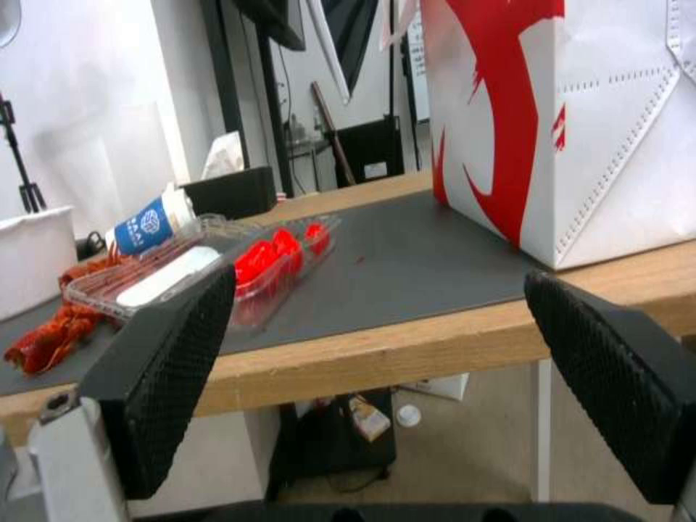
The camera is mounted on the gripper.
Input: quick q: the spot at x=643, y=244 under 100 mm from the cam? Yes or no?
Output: No
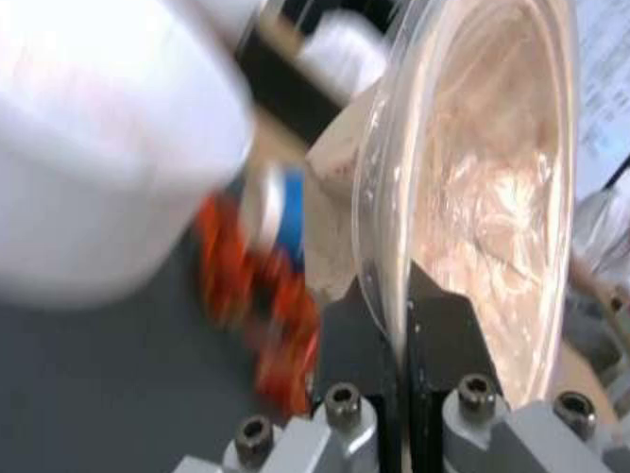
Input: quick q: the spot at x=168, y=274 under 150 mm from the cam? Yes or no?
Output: No
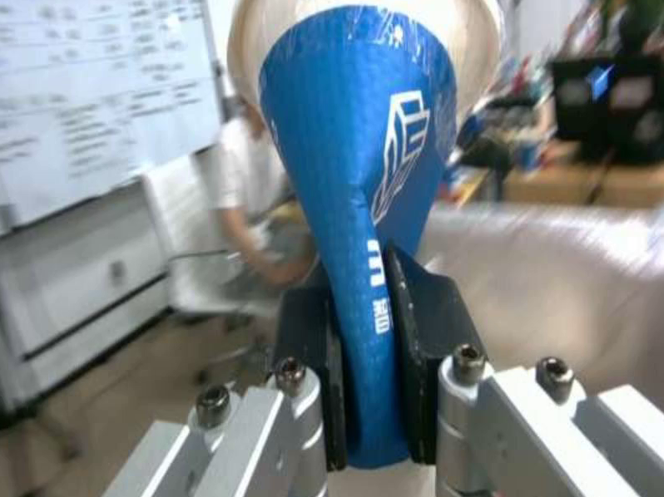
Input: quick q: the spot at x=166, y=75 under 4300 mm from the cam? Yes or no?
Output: Yes
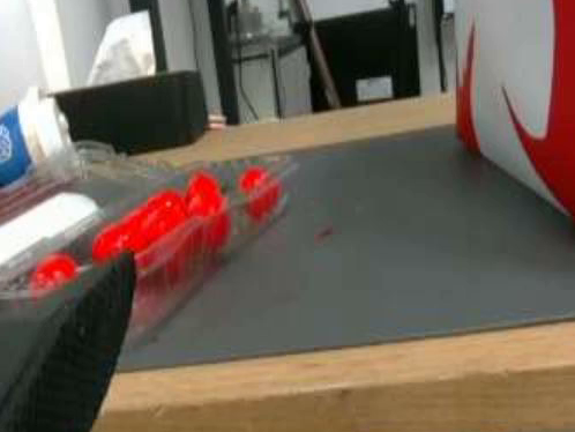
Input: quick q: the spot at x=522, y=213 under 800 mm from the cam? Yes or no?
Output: Yes
